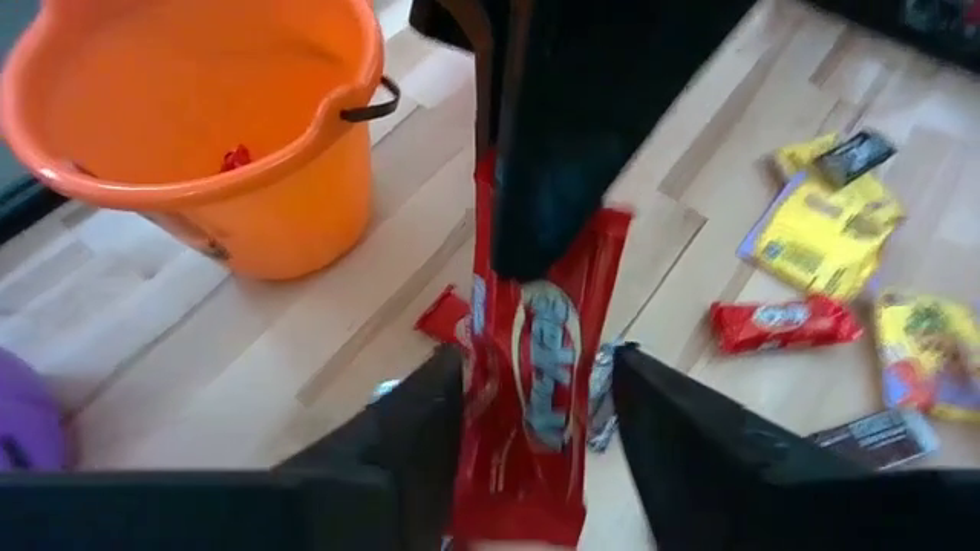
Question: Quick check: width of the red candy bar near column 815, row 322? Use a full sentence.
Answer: The span of the red candy bar near column 815, row 322 from edge to edge is 2.6 cm.

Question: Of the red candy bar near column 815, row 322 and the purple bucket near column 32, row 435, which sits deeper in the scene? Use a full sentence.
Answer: In this photo, of the red candy bar near column 815, row 322 and the purple bucket near column 32, row 435, the more distant one is the red candy bar.

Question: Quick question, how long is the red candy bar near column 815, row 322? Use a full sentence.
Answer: The estimated length of the red candy bar near column 815, row 322 is 8.8 cm.

